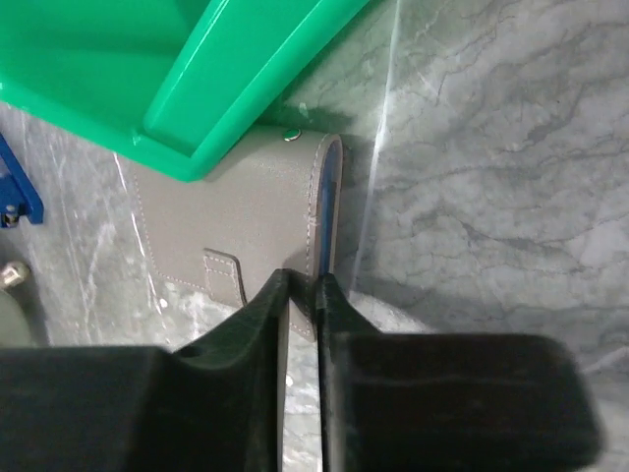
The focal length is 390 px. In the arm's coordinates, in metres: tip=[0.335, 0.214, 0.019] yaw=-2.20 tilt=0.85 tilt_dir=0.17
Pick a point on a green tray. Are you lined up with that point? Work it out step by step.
Green tray: pixel (90, 49)
Going straight down, the gripper lands at: (313, 276)
Offset right in the image: about -0.070 m
Offset up in the image: about 0.081 m
Image right, in the arm's axes = (cos(yaw), sin(yaw)) = (cos(-2.20), sin(-2.20)) = (-0.589, -0.808)
Image up, in the arm's axes = (-sin(yaw), cos(yaw)) = (0.808, -0.589)
Move = offset right * image right + offset up * image up = -0.070 * (-0.589, -0.808) + 0.081 * (0.808, -0.589) = (0.107, 0.009) m
New position = tip + move = (0.335, 0.214) + (0.107, 0.009) = (0.442, 0.223) m
Distance to move = sqrt(0.107^2 + 0.009^2) = 0.107 m
Lined up (within 0.02 m)? 0.107 >= 0.02, so no
